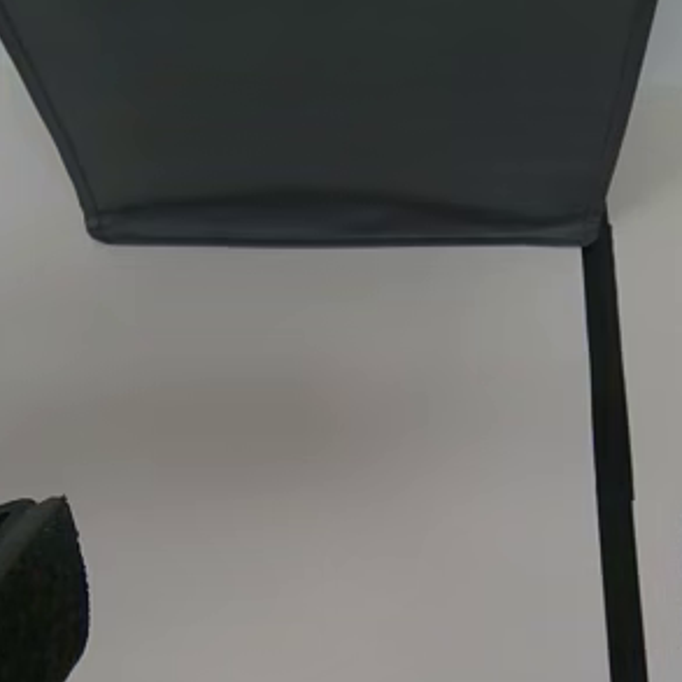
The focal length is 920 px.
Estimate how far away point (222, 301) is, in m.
0.512
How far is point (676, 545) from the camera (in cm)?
46.2
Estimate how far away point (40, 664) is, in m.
0.103
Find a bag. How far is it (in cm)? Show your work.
Position in the image: (252, 73)
Edges: (22, 74), (636, 74)
Apparent size = 636 − 22 = 614 px
True size ≈ 28.9 cm
Distance from the camera = focal length × true size / apparent size = 920 × 28.9 / 614 = 43.3 cm
